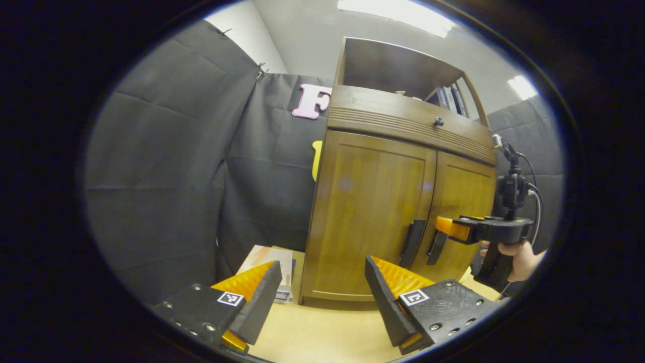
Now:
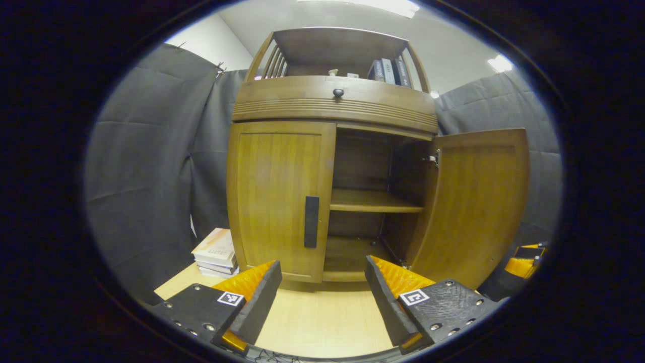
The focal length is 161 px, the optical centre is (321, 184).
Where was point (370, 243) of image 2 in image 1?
hidden
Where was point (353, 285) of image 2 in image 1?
hidden
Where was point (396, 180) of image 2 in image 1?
hidden
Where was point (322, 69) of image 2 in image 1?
hidden
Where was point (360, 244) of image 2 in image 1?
hidden
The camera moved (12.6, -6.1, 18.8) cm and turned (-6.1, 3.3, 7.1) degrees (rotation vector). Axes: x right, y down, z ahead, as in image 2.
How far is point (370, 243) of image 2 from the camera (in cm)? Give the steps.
In image 1: hidden, so can't triangulate
Depth by eye ≈ 73.6 cm
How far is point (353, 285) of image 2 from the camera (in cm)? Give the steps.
In image 1: hidden, so can't triangulate
Depth by eye ≈ 50.6 cm
